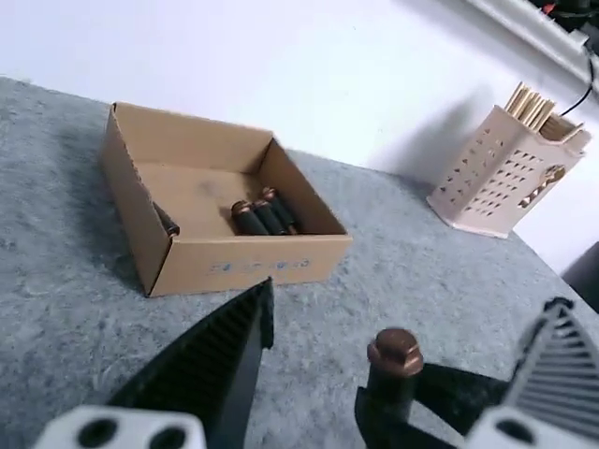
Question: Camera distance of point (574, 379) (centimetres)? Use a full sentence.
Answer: From where the picture was taken, point (574, 379) is about 8.4 centimetres away.

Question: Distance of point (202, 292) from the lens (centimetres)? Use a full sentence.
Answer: The camera sees point (202, 292) at a depth of 28.4 centimetres.

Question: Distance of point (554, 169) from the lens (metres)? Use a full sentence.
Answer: The camera sees point (554, 169) at a depth of 0.571 metres.

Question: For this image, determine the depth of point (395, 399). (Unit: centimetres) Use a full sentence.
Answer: In this image, the depth of point (395, 399) is roughly 15.3 centimetres.

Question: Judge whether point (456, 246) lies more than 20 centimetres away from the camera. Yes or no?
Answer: Yes.

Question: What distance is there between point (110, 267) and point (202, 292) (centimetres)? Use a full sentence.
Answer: A string stretched from point (110, 267) to point (202, 292) would measure 5.9 centimetres.

